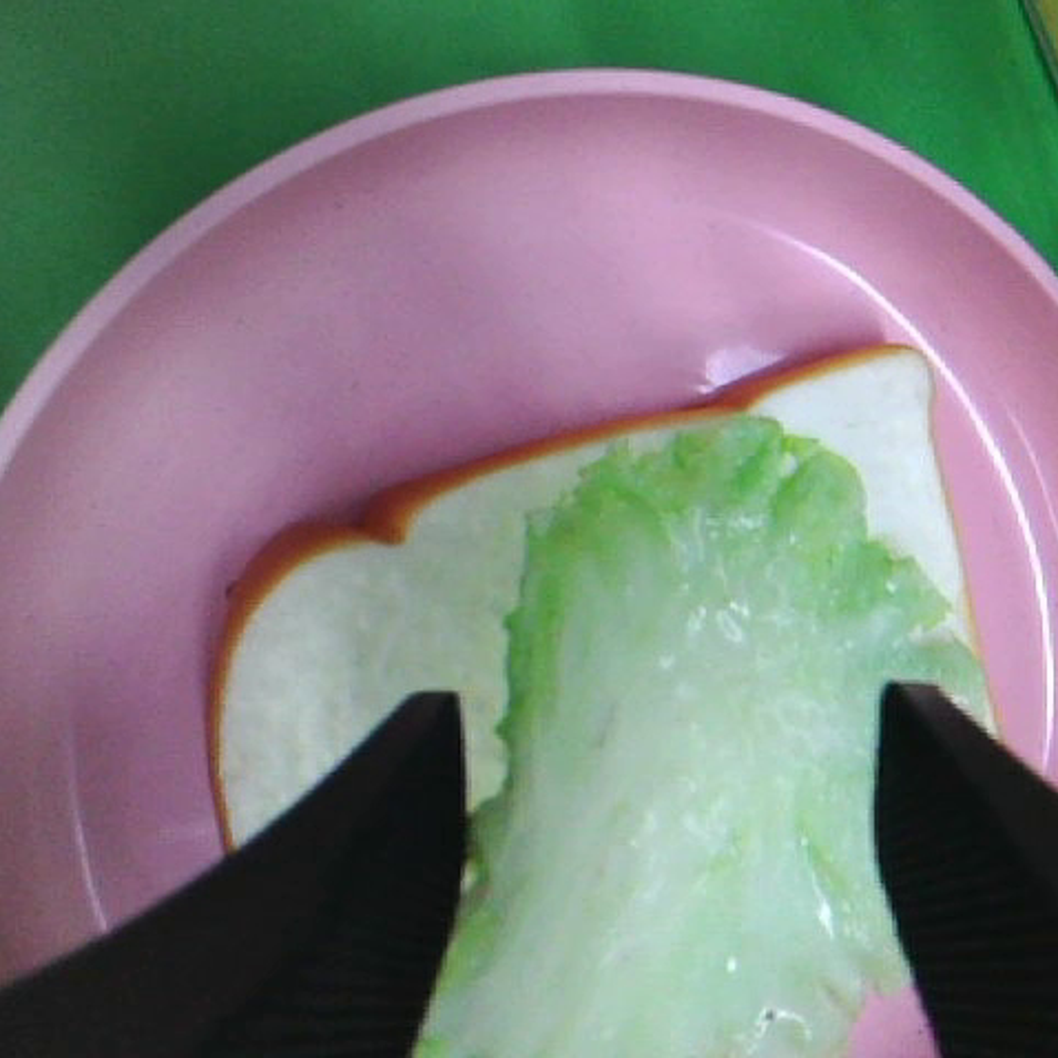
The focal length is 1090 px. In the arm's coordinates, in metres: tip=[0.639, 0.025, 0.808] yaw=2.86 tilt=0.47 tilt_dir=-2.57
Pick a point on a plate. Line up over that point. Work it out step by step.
Plate: at (485, 266)
Spot straight below the gripper: (556, 677)
Gap right in the image: about -0.008 m
Gap up in the image: about 0.065 m
Image right, in the arm's axes = (cos(yaw), sin(yaw)) = (cos(2.86), sin(2.86)) = (-0.961, 0.278)
Image up, in the arm's axes = (-sin(yaw), cos(yaw)) = (-0.278, -0.961)
Move = gap right * image right + gap up * image up = -0.008 * (-0.961, 0.278) + 0.065 * (-0.278, -0.961) = (-0.010, -0.065) m
Goal = tip + move = (0.639, 0.025) + (-0.010, -0.065) = (0.629, -0.040) m
Length of the move = sqrt((-0.010)^2 + (-0.065)^2) = 0.066 m
Lined up before moving (within 0.02 m)? 0.066 >= 0.02, so no
